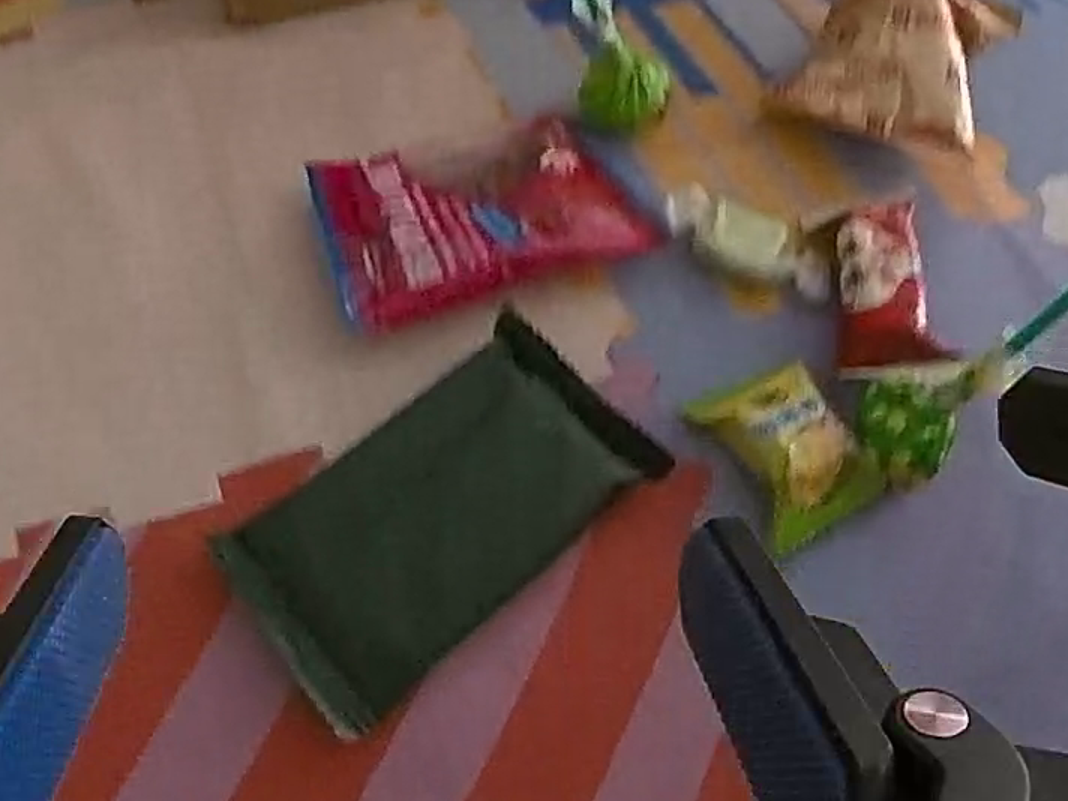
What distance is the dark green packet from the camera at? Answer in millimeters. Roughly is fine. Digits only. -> 182
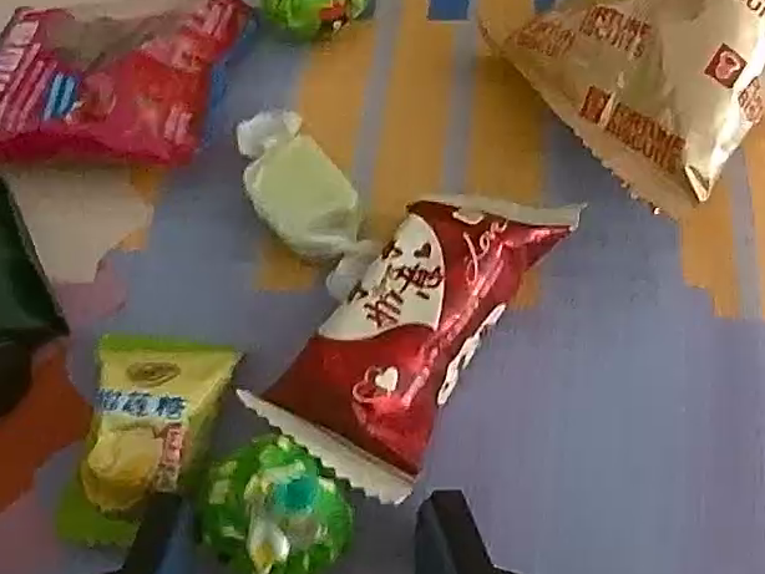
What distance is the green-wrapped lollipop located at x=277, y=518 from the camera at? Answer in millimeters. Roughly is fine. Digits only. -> 114
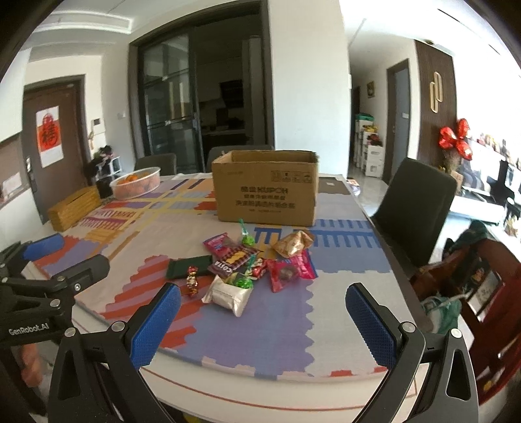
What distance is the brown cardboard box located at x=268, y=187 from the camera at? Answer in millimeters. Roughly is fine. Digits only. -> 420
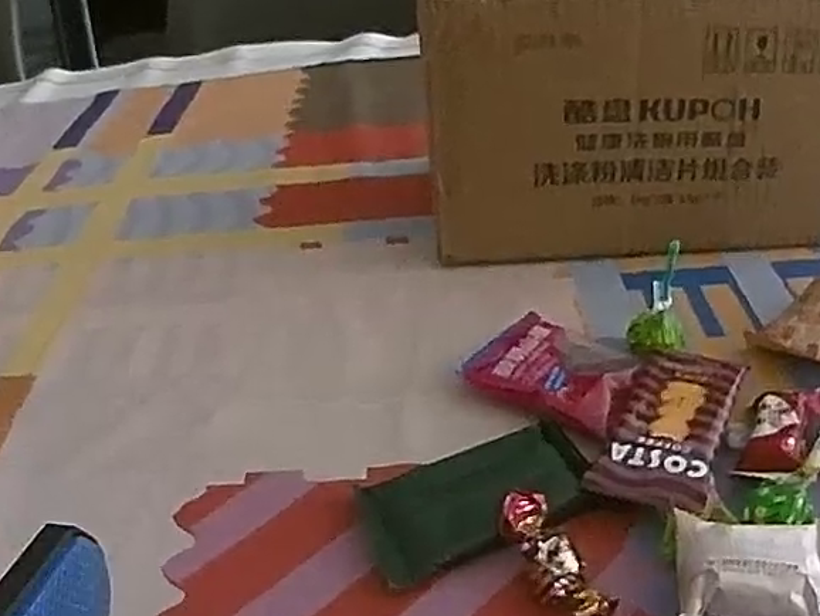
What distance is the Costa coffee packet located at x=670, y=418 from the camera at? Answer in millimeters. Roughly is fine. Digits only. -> 336
